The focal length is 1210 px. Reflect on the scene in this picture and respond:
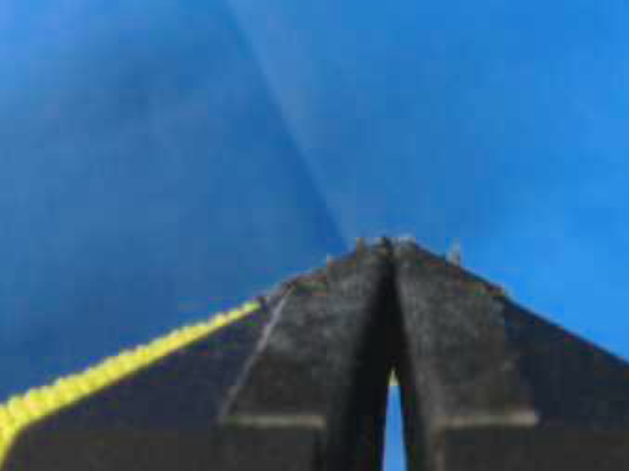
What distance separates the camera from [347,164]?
1.139ft

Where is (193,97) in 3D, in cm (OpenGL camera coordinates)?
(-3.5, 4.0, -35.6)

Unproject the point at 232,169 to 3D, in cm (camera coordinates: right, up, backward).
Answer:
(-2.3, 1.9, -34.9)

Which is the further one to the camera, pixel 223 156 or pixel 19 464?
pixel 223 156

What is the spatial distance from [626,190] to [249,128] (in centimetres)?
11.0

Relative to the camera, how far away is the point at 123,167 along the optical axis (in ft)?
1.150

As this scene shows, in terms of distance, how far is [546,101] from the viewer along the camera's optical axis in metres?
0.348

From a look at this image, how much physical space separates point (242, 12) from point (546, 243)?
115 mm

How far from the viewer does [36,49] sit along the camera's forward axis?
0.364 meters

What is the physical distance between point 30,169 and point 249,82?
6.7cm

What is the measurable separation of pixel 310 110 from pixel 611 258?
0.317ft

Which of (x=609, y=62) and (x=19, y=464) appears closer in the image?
(x=19, y=464)

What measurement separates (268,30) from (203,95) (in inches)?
1.11

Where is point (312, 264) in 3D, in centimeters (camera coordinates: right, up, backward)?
(0.0, -0.8, -33.8)

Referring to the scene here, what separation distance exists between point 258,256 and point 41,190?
6.5 centimetres

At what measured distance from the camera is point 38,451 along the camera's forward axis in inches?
3.15

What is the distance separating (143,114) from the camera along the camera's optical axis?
35.6 centimetres

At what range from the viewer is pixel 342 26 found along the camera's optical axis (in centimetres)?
36.1

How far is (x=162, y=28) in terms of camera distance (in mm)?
364

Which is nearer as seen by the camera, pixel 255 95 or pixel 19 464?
pixel 19 464

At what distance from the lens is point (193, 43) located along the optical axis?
36.2cm
